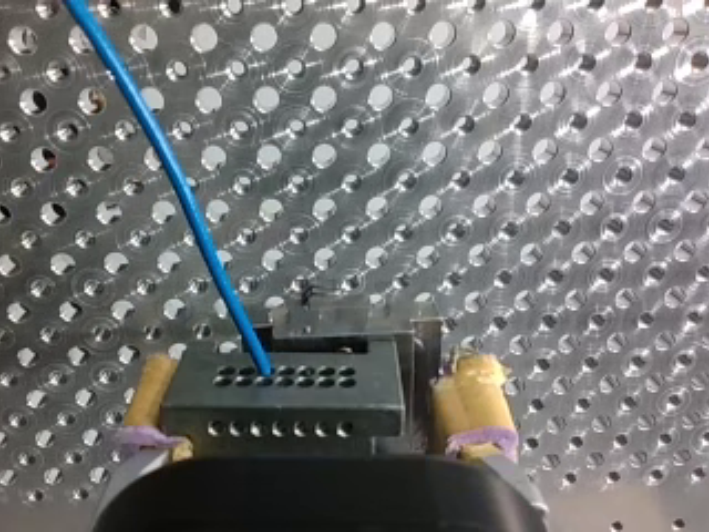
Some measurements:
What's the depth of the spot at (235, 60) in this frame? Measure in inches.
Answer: About 8.9 inches.
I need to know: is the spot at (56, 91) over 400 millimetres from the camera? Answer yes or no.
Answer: no
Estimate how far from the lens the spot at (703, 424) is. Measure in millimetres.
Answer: Roughly 302 millimetres.
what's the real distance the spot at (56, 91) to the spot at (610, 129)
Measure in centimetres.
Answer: roughly 19.4 centimetres
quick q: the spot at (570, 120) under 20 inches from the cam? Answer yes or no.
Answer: yes
